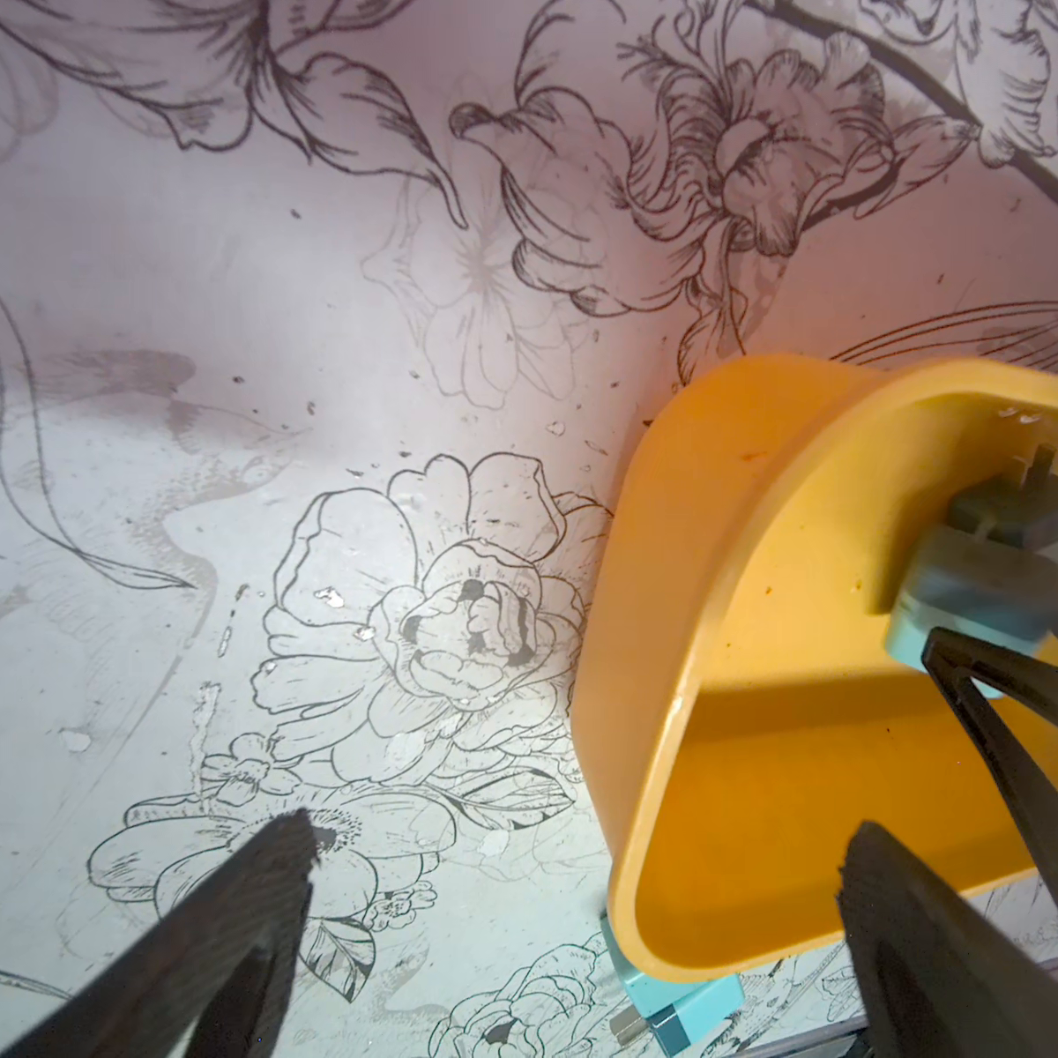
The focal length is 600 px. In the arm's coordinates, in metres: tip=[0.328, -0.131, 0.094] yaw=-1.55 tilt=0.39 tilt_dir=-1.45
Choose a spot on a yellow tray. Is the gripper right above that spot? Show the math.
Yellow tray: at (758, 733)
Spot straight below the gripper: (467, 589)
Gap right in the picture ≈ 0.106 m
Gap up in the picture ≈ -0.082 m
Picture right, in the arm's axes = (cos(yaw), sin(yaw)) = (cos(-1.55), sin(-1.55)) = (0.021, -1.000)
Picture up, in the arm's axes = (-sin(yaw), cos(yaw)) = (1.000, 0.021)
Move = gap right · picture right + gap up · picture up = 0.106 · (0.021, -1.000) + (-0.082) · (1.000, 0.021) = (-0.080, -0.108) m
Target = tip + move = (0.328, -0.131) + (-0.080, -0.108) = (0.248, -0.239) m
Distance to move = √((-0.080)² + (-0.108)²) = 0.134 m
Lined up (within 0.02 m)? 0.134 ≥ 0.02, so no
